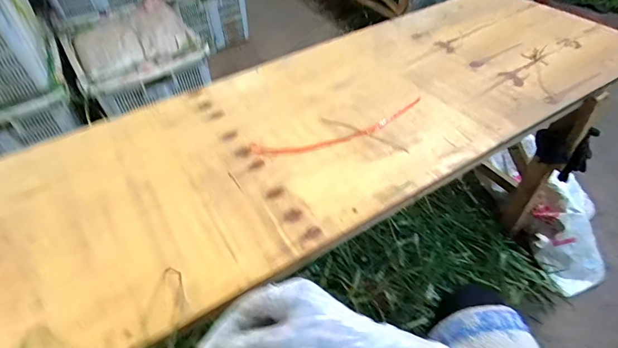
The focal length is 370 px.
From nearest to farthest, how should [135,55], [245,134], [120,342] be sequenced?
[120,342]
[245,134]
[135,55]

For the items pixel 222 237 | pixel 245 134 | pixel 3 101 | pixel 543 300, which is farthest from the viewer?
pixel 3 101

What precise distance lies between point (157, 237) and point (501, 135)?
21.86 inches

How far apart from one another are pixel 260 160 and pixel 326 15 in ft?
7.698

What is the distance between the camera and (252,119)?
675 millimetres

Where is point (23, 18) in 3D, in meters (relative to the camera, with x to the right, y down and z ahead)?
(-0.953, -0.518, 1.239)

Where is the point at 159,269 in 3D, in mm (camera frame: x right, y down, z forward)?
(-184, 117, 459)

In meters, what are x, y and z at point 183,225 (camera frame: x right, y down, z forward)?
(-0.167, 0.068, 0.497)

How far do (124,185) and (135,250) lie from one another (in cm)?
11.8

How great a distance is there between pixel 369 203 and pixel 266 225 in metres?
0.145

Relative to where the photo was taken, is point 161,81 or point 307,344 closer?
point 307,344

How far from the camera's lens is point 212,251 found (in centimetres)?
47.3

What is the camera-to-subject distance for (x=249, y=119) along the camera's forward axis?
67.5cm

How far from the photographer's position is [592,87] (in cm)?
93.3

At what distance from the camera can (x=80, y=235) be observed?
0.507 metres

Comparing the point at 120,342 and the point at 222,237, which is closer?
the point at 120,342

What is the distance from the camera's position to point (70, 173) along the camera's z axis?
58.3 centimetres

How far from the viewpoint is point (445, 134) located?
60.6cm

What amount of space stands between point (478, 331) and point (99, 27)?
1.939 metres

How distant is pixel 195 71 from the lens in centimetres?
148.1

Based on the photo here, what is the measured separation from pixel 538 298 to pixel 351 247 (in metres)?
0.557

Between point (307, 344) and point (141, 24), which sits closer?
point (307, 344)

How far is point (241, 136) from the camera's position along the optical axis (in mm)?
639
